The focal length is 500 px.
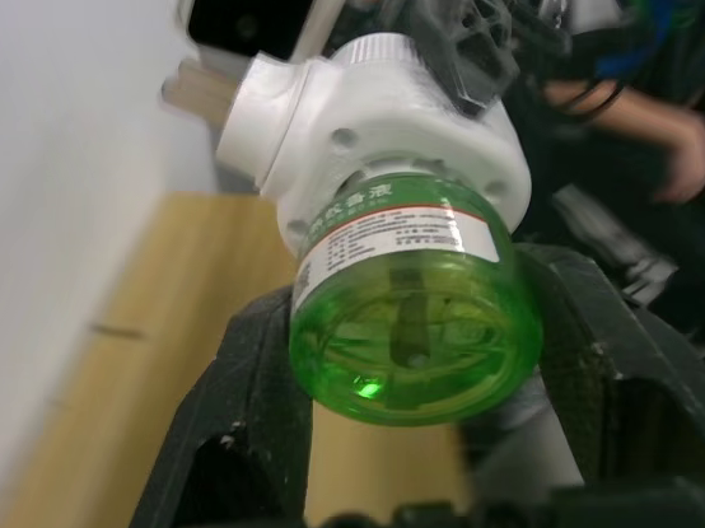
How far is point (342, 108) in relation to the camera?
0.342 ft

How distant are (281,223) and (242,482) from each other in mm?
68

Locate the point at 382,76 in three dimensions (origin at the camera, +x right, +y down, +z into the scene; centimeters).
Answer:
(0.7, -4.1, 11.0)

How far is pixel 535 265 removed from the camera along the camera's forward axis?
0.281 ft

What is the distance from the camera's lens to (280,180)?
0.114 meters

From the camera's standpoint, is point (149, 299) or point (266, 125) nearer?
point (266, 125)

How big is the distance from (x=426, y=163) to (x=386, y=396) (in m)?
0.048

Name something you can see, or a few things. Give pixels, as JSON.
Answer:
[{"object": "dark-sleeved person", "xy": [687, 152]}]

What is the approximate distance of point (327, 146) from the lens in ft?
0.344

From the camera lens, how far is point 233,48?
0.517ft

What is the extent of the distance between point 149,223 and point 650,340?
0.560 m

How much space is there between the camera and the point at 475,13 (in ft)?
0.401

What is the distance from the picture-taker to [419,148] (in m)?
0.104

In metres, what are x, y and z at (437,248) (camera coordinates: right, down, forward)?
(0.013, -0.002, 0.077)

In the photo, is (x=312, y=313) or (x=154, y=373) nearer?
(x=312, y=313)

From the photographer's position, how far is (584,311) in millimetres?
70

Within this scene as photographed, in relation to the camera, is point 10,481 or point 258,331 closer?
point 258,331

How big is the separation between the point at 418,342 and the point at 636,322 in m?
0.033
